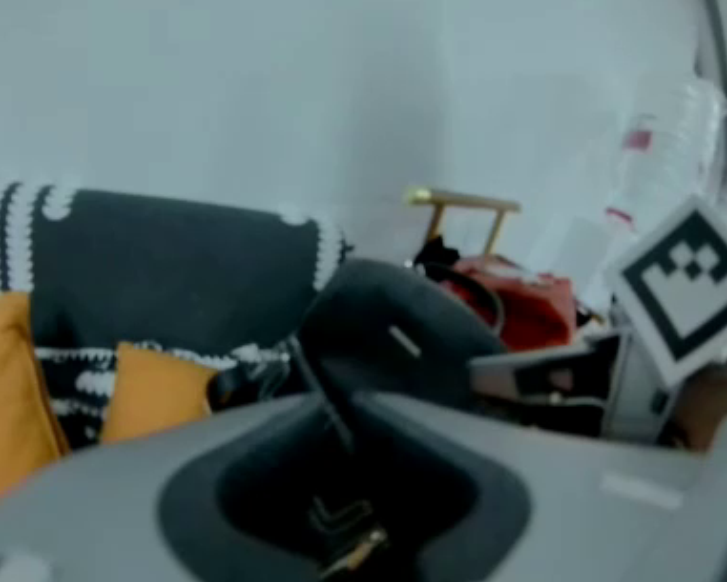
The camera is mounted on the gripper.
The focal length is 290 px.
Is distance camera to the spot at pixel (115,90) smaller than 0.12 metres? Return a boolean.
false
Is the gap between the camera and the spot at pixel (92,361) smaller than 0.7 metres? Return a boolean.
true
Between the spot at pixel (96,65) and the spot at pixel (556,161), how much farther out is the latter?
approx. 0.473 metres
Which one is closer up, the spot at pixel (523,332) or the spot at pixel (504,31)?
the spot at pixel (523,332)
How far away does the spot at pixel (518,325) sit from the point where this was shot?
approx. 0.339 metres
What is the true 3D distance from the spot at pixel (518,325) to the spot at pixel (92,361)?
approx. 0.634 metres
